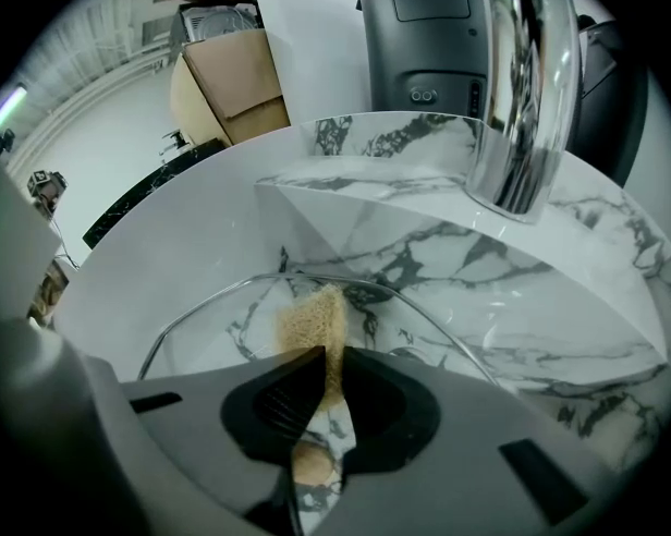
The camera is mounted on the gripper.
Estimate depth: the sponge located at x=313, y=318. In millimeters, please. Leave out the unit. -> 117
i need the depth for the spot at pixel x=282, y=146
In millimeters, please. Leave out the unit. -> 148
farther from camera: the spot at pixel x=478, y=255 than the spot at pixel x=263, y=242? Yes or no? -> No.
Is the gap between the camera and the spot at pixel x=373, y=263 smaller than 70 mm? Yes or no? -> No.
